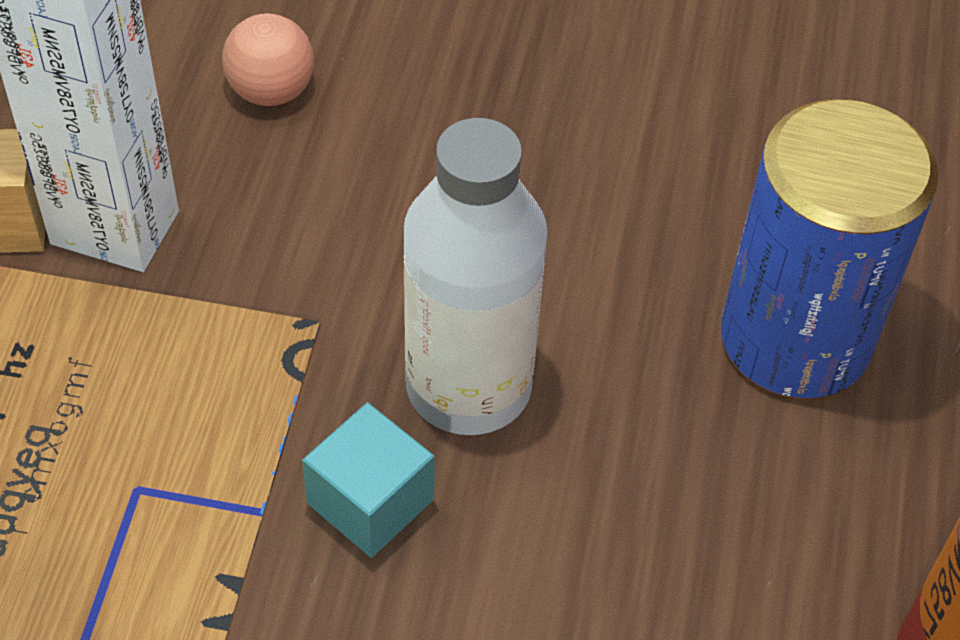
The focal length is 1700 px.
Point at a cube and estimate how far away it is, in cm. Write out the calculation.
Position in the image: (369, 479)
Edges: (326, 519), (412, 438)
Span in pixels = √((412 - 326)² + (519 - 438)²) = 118 px
Physical span ≈ 4.9 cm
Depth = focal length · physical span / span in pixels = 1700 · 4.9 / 118 = 70.6 cm
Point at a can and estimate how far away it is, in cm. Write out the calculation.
Position in the image: (825, 246)
Edges: (746, 219), (901, 278)
Span in pixels = √((901 - 746)² + (278 - 219)²) = 166 px
Physical span ≈ 6.4 cm
Depth = focal length · physical span / span in pixels = 1700 · 6.4 / 166 = 65.5 cm
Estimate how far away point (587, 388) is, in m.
0.725
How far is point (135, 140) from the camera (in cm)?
70.1
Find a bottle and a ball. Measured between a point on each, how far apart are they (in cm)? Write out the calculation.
Bottle: at (473, 283), depth ≈ 62.4 cm
Ball: at (268, 59), depth ≈ 77.9 cm
Gap in the image plane ≈ 14.2 cm
Depth gap = 77.9 - 62.4 = 15.5 cm
Distance = √(gap in the image plane² + depth gap²) = √(14.2² + 15.5²) = 21.0 cm
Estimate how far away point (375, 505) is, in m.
0.649
